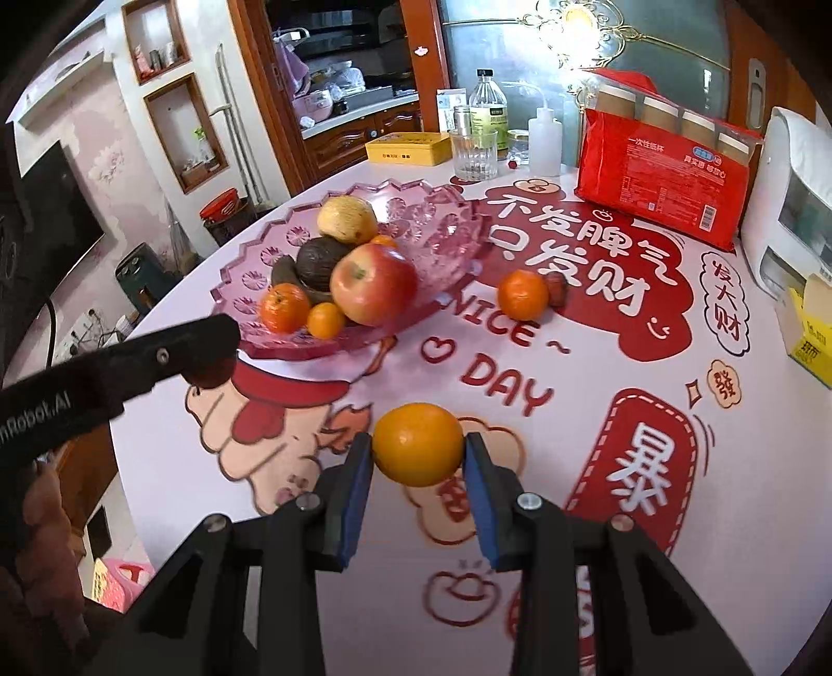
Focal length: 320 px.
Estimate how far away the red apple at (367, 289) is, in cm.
25.1
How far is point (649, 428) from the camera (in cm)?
19.7
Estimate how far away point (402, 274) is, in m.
0.235
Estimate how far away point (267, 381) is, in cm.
28.0
